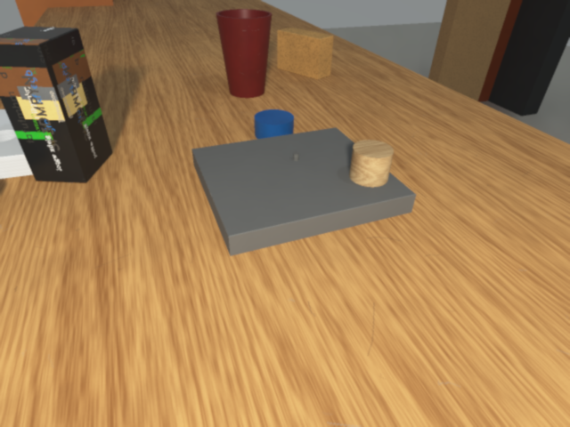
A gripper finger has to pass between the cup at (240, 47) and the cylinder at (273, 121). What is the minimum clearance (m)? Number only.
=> 0.09
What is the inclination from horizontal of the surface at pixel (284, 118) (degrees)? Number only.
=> 1
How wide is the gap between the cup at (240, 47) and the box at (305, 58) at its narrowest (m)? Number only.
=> 0.08
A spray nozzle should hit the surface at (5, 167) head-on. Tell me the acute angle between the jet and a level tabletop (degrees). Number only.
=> 0
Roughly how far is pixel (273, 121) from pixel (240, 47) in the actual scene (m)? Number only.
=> 0.13
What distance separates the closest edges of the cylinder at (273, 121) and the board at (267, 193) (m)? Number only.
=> 0.02
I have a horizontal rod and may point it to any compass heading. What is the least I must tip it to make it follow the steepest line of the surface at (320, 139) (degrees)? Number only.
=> 0
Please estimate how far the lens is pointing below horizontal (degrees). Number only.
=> 36
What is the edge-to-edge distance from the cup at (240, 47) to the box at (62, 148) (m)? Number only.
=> 0.19
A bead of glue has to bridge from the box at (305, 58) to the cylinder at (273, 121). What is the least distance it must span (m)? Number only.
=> 0.18
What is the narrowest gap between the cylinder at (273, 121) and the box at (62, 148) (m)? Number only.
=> 0.14
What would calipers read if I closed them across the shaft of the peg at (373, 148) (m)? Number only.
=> 0.03
